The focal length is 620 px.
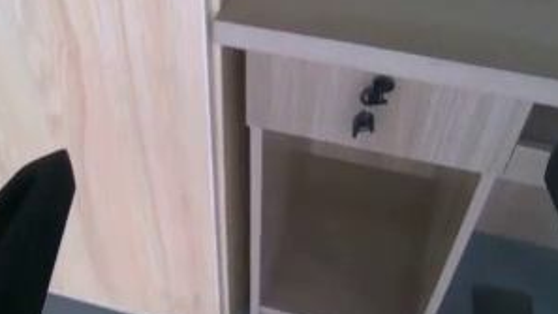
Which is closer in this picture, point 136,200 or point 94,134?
point 94,134

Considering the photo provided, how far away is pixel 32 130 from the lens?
78.6cm

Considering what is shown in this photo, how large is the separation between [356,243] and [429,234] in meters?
0.134

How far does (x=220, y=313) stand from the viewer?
3.251 ft

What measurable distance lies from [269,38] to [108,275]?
55.1 centimetres

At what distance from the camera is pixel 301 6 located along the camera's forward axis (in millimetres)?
645

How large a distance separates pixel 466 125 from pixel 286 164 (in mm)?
357

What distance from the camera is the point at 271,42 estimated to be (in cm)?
61.9

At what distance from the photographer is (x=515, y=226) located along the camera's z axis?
4.155 ft

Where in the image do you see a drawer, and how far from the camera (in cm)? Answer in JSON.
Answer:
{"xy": [386, 113], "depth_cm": 66.4}

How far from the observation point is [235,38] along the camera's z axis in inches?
24.68

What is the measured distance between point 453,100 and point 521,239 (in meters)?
0.757

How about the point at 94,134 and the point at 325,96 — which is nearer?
the point at 325,96

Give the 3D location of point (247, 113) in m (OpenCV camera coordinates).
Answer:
(-0.039, -0.047, 0.710)

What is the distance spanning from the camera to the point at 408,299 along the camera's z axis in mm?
1053

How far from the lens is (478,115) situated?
2.113 ft

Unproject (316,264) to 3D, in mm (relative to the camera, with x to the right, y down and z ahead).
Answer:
(63, 192, 1090)

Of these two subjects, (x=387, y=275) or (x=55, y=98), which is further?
(x=387, y=275)
